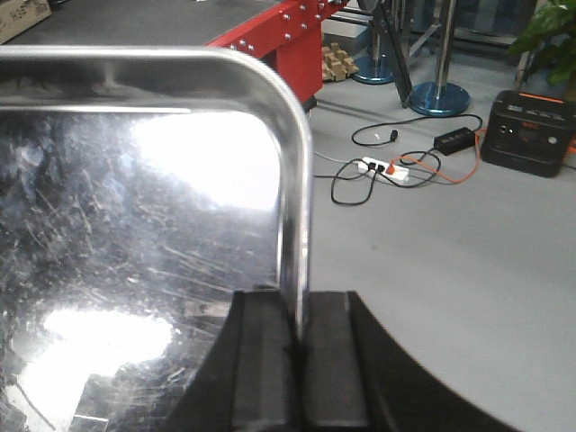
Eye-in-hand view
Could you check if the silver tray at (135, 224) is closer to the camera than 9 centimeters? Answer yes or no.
no
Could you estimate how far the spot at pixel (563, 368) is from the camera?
120.3 centimeters
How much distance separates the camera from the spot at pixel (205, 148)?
16.2 centimeters
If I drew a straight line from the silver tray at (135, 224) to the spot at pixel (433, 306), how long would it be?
135.2 centimeters
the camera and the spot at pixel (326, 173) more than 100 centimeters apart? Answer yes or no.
yes
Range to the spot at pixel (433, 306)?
138.1 centimeters
